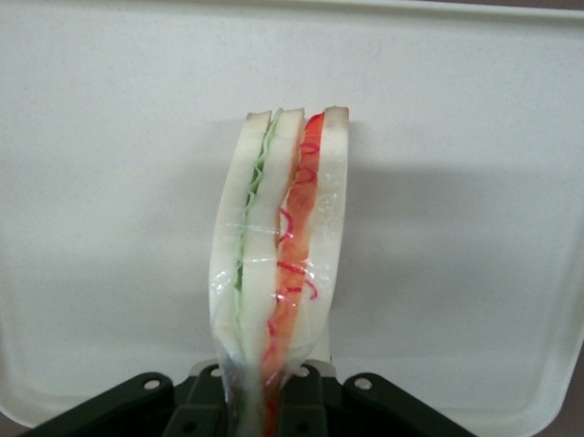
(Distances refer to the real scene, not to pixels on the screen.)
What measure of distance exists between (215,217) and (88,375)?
0.473ft

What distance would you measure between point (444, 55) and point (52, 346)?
0.967ft

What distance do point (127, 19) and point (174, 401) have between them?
0.181 metres

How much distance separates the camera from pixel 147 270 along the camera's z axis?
226mm

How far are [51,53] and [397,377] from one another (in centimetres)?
28.1

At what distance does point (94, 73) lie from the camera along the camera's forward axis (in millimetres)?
195

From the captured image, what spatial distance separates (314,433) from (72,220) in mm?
196

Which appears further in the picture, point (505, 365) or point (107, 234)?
point (505, 365)

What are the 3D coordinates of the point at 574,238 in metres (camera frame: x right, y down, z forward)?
(0.173, 0.013, 0.220)

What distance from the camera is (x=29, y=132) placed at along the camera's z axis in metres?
0.204

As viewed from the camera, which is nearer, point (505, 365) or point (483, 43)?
point (483, 43)

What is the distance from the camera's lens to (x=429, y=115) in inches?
7.89

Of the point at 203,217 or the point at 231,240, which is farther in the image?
the point at 203,217

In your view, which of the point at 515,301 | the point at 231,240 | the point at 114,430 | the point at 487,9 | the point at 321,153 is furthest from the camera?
the point at 515,301

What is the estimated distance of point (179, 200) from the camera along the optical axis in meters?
0.214

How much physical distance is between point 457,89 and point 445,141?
0.027m

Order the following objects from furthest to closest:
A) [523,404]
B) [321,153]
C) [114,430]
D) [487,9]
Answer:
1. [523,404]
2. [487,9]
3. [321,153]
4. [114,430]

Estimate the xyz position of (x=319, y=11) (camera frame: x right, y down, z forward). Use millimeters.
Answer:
(14, -104, 186)

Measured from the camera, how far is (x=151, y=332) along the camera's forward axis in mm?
238

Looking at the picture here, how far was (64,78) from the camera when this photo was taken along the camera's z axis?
0.643 feet

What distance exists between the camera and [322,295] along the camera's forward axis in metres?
0.115

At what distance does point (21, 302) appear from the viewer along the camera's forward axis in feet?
0.763

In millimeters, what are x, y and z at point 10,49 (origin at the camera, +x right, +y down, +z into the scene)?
(-144, -86, 192)
